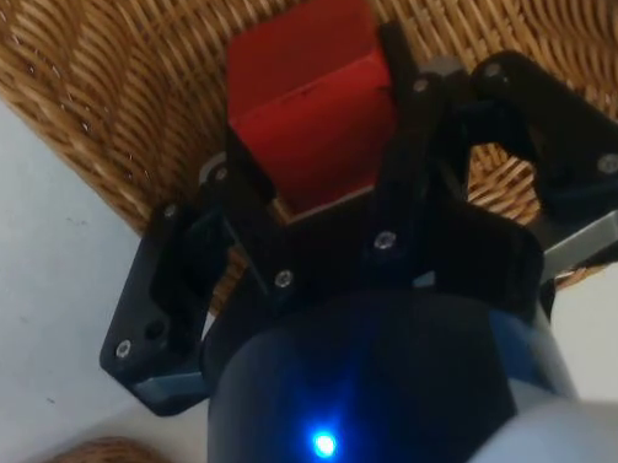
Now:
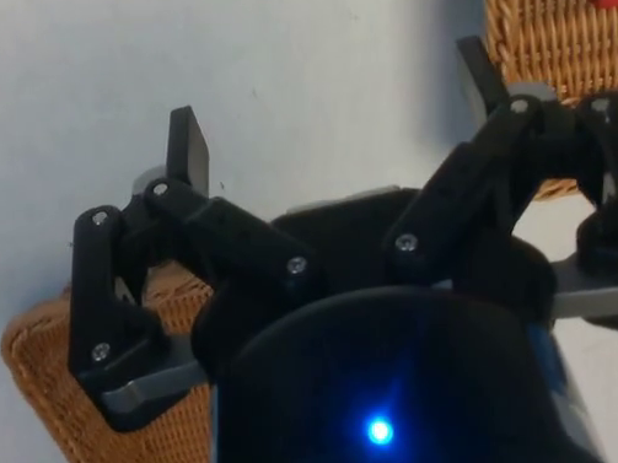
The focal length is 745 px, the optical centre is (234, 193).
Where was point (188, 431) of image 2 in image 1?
out of view
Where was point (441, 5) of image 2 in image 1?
hidden
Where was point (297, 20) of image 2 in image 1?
[17, 246]
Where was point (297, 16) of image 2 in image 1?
[15, 242]
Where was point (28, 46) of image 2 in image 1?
out of view
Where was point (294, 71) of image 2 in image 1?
[49, 289]
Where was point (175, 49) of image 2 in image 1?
out of view
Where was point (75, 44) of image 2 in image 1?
out of view
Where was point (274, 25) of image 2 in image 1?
out of view
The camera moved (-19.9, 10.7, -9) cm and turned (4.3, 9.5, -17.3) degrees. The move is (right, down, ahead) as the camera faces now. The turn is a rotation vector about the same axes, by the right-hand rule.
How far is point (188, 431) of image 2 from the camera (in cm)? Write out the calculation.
Match in image 1: out of view, so can't triangulate
Depth: about 61.3 cm
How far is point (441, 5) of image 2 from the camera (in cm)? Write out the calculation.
Match in image 1: hidden, so can't triangulate
Depth: about 41.5 cm
